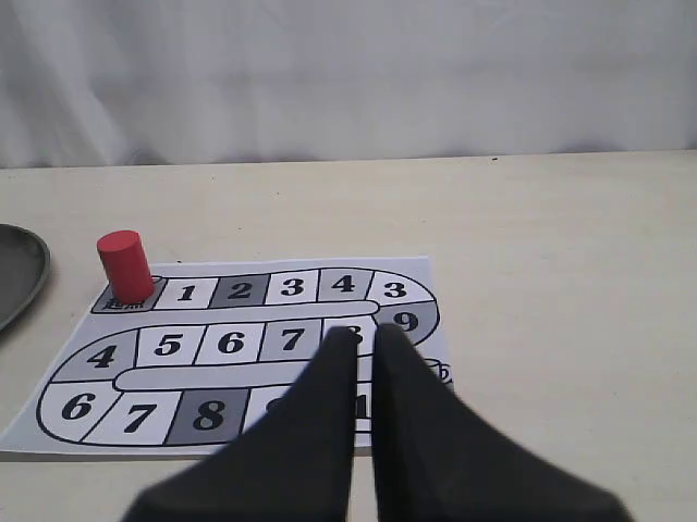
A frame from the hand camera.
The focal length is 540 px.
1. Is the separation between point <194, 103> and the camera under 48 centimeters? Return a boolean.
false
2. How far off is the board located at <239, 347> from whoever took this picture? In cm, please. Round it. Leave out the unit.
41
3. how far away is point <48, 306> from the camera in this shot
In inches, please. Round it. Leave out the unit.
18
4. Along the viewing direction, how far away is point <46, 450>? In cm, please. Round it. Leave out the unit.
34
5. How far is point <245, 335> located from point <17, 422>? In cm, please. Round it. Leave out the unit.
16
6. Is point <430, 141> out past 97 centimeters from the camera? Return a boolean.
false
